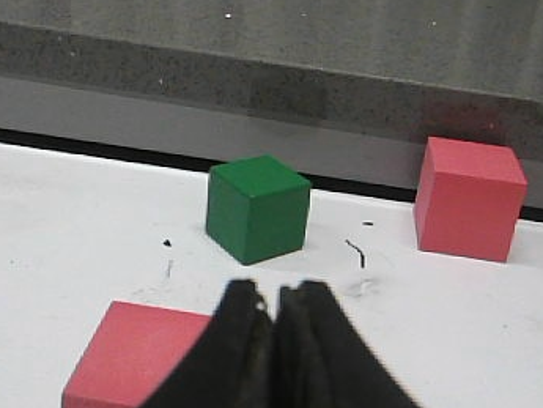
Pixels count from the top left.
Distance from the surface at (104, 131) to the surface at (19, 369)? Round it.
25 centimetres
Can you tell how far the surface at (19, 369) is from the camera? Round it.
38 centimetres
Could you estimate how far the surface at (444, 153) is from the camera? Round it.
52 centimetres
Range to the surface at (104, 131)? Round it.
59 centimetres
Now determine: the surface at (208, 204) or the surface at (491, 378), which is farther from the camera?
the surface at (208, 204)
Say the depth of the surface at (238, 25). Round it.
62 centimetres
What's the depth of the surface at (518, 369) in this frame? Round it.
42 centimetres
